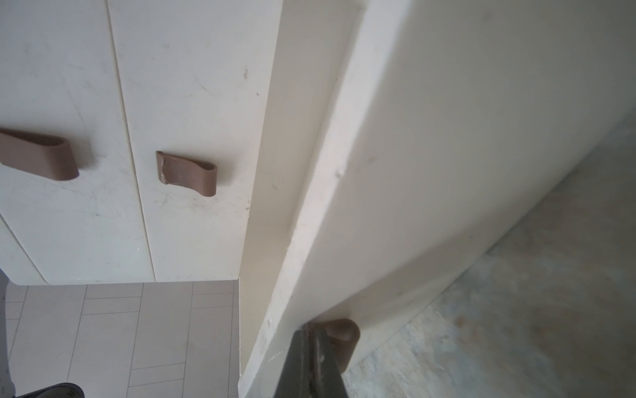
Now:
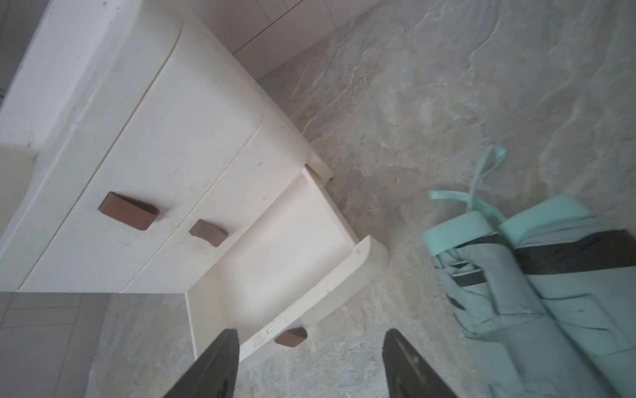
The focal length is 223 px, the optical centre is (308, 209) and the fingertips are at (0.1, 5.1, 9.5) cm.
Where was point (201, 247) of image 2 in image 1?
[203, 205]
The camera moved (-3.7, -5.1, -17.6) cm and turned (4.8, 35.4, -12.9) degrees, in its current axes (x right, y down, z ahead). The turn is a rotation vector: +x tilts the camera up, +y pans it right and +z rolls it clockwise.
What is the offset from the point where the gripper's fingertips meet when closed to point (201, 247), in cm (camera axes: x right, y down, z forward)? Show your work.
In image 1: (203, 205)
Lens distortion: small
With the camera's turn undone = (203, 205) rotated by (-4.8, -35.4, 12.9) degrees = (-78, 162)
Disparity in x = -78 - 201 = -279 px
Pixels from centre = -78 - 308 = -386 px
Depth = (focal length * move right - pixels from centre * move ahead) / disparity = (223 * (-3.7) - (-386) * (-17.6)) / (-279) = (-825.1 - 6793.6) / (-279) = -7618.7 / (-279) = 27.3 cm
Right of the camera: about -13.1 cm
Down from the camera: about 4.3 cm
From the fingertips = (right, down, depth) - fingertips = (-13.1, 4.3, 27.3) - (0.1, 5.1, 9.5) = (-13.2, -0.8, 17.8) cm
Between the fingers? no
